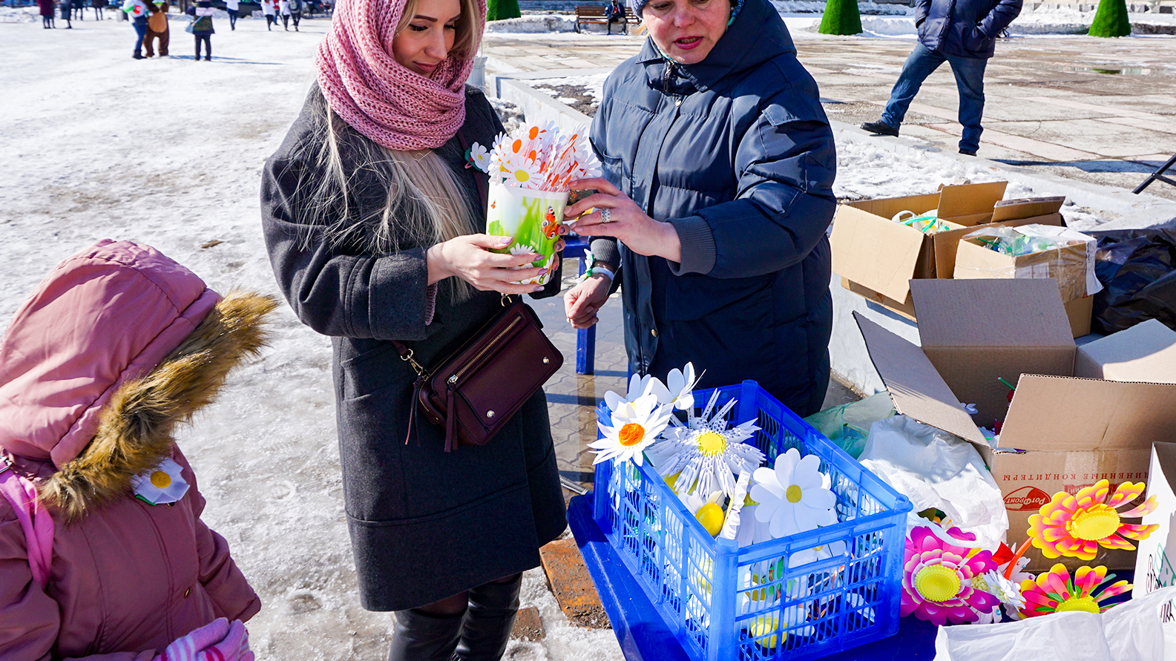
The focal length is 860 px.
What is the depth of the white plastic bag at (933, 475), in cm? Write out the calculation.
Edge pixels: (858, 459), (1008, 521)
Physical size ≈ 33.7 cm
Size in the image = √((1008 − 858)² + (521 − 459)²) = 162 px
Depth = focal length × physical size / size in the image = 860 × 33.7 / 162 = 178.9 cm
